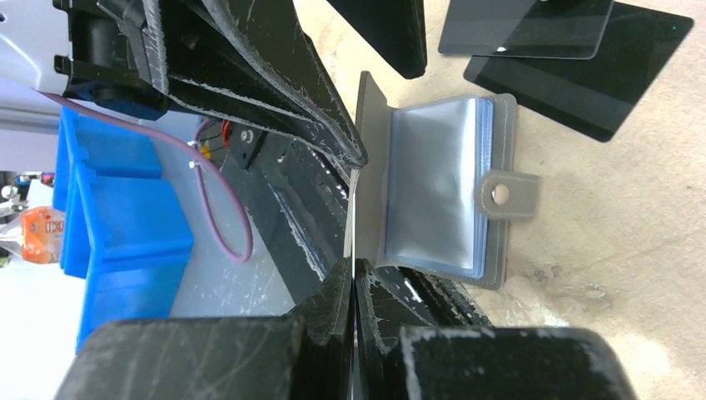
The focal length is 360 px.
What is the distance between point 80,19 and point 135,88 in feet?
0.192

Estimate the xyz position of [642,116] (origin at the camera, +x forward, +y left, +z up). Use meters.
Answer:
(0.150, -0.119, 0.037)

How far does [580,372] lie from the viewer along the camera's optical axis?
0.099ft

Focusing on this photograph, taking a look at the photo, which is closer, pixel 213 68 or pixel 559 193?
pixel 213 68

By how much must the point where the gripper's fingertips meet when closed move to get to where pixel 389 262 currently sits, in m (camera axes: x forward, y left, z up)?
(0.084, -0.021, -0.011)

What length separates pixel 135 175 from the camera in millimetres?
522

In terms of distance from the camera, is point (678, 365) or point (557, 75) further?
point (557, 75)

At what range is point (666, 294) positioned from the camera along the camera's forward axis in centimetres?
14.6

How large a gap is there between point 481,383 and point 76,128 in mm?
659

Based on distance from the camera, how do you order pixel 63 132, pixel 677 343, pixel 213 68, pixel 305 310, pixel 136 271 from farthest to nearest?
pixel 63 132
pixel 136 271
pixel 677 343
pixel 213 68
pixel 305 310

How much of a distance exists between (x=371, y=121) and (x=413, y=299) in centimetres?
11.6

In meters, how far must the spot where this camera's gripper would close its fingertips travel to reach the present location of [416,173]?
0.082

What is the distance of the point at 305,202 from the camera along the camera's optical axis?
12.19 inches

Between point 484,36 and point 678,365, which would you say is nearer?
point 678,365

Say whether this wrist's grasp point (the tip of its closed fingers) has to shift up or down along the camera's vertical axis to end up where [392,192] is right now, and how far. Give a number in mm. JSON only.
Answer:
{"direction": "up", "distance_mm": 34}

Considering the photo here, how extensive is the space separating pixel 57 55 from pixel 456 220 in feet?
1.023

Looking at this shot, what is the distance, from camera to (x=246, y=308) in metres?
0.378

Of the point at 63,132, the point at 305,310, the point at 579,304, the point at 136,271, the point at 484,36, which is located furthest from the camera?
the point at 63,132

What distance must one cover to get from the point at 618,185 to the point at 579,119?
35 mm

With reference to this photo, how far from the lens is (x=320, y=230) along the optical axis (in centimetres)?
29.4

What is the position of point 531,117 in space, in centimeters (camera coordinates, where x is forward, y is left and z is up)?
(18.2, -8.7, 4.4)

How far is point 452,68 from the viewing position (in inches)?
8.40

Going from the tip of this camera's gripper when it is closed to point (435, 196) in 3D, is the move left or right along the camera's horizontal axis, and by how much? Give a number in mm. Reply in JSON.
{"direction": "right", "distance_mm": 44}

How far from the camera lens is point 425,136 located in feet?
0.668

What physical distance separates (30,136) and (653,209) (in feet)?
2.665

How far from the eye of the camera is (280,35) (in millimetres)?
92

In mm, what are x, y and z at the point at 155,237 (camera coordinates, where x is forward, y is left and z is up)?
(446, 254, -40)
